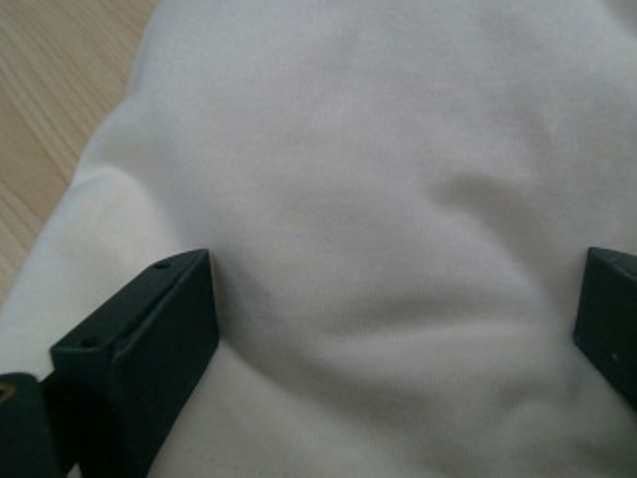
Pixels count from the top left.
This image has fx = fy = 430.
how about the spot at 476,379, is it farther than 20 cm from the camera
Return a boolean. false
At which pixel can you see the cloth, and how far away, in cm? 413,180, 10.2 cm
